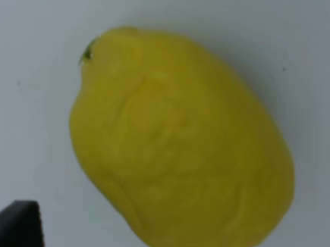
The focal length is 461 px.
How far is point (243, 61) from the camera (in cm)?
19.6
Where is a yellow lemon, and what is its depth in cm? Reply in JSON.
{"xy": [179, 149], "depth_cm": 14.4}
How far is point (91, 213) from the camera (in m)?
0.210
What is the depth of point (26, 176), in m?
0.201
